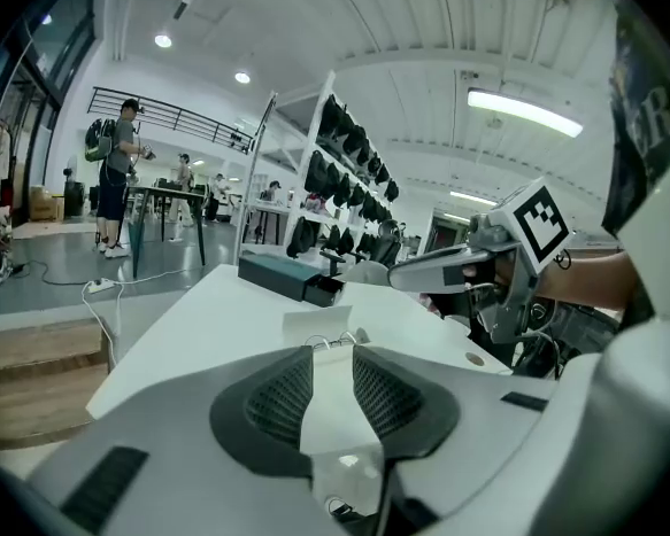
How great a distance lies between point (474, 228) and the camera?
6.80 inches

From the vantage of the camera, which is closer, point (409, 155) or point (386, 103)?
point (386, 103)

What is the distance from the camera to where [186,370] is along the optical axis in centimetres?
18.5

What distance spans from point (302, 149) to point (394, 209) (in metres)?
3.92

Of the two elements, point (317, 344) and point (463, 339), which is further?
point (463, 339)

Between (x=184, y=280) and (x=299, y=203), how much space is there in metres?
1.22

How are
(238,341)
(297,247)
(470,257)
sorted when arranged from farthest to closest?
1. (297,247)
2. (238,341)
3. (470,257)

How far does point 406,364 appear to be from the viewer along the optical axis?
76 millimetres

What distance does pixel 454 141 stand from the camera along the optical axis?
2.15 metres

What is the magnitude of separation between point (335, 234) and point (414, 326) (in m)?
1.03

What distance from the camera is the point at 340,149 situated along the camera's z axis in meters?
1.34

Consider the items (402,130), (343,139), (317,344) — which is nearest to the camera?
(317,344)

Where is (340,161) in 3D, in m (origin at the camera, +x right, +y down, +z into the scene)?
(0.056, -0.981, 1.433)

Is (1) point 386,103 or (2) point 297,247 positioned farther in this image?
(1) point 386,103

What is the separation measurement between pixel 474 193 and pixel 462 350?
4859 millimetres

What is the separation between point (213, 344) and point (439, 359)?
1.565 ft

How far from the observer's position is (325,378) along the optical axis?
259mm

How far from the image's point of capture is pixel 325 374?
0.27 m

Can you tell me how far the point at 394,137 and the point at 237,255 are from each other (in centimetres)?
328.8

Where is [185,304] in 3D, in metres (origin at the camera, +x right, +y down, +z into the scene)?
(-0.336, 0.086, 0.316)

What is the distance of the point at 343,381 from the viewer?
26.0cm

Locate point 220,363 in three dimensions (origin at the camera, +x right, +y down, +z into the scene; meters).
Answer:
(-0.178, 0.151, 0.223)

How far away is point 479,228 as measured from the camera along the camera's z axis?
0.16 m
